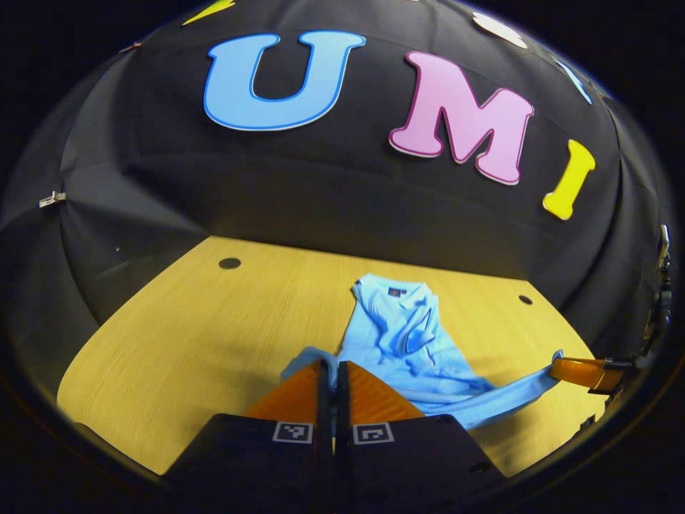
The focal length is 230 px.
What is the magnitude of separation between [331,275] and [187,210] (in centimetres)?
43.2

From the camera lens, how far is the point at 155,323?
0.890ft

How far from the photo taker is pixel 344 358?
28.3 centimetres

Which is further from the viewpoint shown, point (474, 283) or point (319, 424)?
point (474, 283)

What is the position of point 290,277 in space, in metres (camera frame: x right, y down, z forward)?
(-0.112, 0.050, 0.483)

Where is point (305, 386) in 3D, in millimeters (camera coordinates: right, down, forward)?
(-19, 78, 102)

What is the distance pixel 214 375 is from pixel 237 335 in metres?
0.089

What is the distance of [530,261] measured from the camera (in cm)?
57.2

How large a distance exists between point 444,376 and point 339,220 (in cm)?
42.6

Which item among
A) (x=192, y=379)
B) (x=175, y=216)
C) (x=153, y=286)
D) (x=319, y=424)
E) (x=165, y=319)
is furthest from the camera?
(x=175, y=216)

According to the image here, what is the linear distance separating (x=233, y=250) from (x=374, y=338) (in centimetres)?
43.0

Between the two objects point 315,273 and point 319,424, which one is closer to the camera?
point 319,424

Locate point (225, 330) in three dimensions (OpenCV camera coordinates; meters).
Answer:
(-0.184, 0.130, 0.308)

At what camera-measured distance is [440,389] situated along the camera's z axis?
24.0cm

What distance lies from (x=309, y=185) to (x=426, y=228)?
11.79 inches

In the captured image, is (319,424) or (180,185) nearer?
(319,424)

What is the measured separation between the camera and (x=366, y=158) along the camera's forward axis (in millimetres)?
419

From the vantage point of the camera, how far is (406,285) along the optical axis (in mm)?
532

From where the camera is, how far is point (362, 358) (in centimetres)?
28.7

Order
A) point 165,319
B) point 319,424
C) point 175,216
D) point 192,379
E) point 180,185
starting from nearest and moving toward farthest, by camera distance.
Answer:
1. point 319,424
2. point 192,379
3. point 165,319
4. point 180,185
5. point 175,216

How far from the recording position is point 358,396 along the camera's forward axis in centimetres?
9.5

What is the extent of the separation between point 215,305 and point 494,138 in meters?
0.700

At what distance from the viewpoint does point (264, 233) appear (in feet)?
1.861
